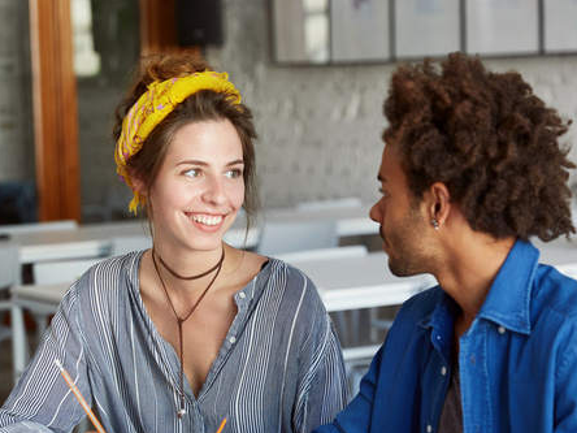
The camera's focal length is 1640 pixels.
In the real scene, the black cord necklace at column 190, row 312 and the yellow headband at column 156, row 115 are separated by 0.33 m, point to point.
